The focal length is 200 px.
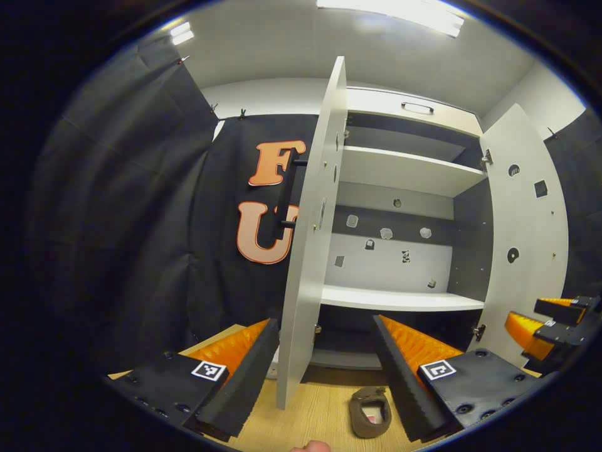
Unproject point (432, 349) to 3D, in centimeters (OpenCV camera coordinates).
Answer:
(7.5, 8.4, 7.8)

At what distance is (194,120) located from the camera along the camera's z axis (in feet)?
2.946

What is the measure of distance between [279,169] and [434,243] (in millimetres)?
898

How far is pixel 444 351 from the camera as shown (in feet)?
0.238

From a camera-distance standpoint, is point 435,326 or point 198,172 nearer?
point 435,326

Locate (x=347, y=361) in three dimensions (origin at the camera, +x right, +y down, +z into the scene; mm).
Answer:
(135, 502, 500)

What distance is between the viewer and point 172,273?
85.0 centimetres

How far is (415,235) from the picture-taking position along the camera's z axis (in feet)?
2.358

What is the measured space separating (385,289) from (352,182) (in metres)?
0.519

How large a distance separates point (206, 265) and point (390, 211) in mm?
989

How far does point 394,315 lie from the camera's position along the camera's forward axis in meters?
0.631

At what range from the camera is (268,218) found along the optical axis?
1041mm

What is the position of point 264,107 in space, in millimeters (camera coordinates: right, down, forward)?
(-319, -1046, 1310)

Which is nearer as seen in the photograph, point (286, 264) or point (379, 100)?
point (379, 100)

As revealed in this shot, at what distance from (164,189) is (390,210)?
3.419 feet

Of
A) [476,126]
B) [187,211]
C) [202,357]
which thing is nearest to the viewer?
[202,357]

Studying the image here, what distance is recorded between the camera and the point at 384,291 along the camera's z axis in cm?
64.8

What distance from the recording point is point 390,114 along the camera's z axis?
1.800ft

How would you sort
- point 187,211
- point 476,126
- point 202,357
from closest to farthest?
point 202,357 < point 476,126 < point 187,211

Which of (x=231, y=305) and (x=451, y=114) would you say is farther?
(x=231, y=305)

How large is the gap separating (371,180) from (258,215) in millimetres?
611

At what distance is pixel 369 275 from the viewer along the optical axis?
2.419 ft

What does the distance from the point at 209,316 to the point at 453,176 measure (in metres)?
1.403
